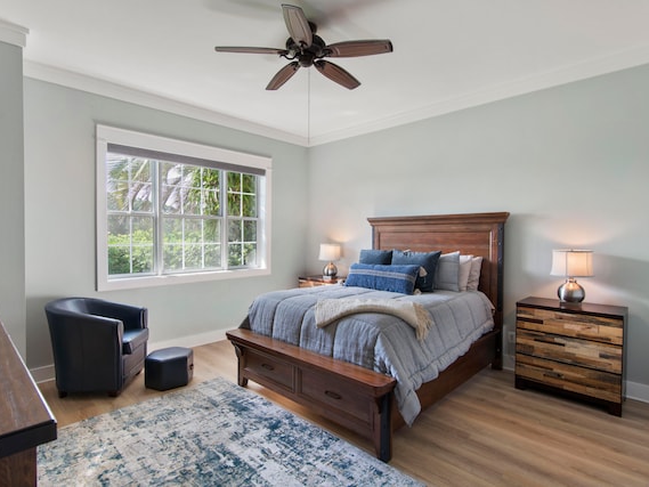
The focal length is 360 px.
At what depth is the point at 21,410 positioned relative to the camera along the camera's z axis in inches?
27.4

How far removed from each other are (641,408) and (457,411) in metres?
1.42

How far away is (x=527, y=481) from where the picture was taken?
193 centimetres

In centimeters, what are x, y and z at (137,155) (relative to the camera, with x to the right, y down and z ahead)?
(-192, -90, 371)

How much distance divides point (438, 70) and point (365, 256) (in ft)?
6.37

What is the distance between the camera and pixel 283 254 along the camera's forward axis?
5.20 m

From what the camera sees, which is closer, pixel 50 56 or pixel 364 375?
pixel 364 375

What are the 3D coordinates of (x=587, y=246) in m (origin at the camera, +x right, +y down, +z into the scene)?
(2.27, 0.03, 3.13)

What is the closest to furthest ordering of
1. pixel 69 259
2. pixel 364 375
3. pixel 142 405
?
pixel 364 375 < pixel 142 405 < pixel 69 259

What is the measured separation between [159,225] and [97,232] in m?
0.62

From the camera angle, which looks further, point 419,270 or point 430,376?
point 419,270

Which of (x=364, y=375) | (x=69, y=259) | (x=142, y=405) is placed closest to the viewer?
(x=364, y=375)

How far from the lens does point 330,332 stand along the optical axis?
8.29ft

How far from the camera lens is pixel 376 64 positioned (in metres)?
3.08

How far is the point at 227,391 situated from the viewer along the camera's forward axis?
2.97 m

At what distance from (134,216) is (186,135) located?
1.08 metres

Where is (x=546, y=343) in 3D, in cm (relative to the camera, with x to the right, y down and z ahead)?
(180, 81, 294)

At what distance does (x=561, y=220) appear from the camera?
129 inches

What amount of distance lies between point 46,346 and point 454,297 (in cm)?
361

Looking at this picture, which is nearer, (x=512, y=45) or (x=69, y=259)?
(x=512, y=45)

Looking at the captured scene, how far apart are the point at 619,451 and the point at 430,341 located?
124 centimetres

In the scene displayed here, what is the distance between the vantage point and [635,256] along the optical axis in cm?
291

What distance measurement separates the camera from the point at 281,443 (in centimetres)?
226
